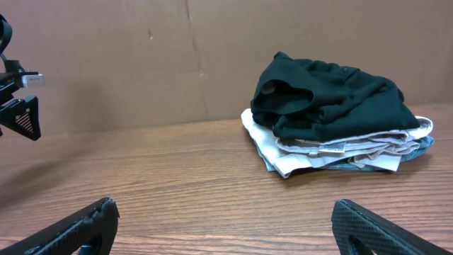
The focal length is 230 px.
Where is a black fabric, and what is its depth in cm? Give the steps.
Location: (321, 102)
Endpoints: (256, 90), (418, 123)
Size in the image = sqrt((418 - 256)**2 + (123 - 90)**2) = 165 px
Real size ~ 24.0 cm
Distance from the camera = focal length * real size / size in the image = 230 * 24.0 / 165 = 33.5 cm
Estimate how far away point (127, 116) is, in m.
0.660
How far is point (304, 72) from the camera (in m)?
0.380
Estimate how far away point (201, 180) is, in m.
0.410
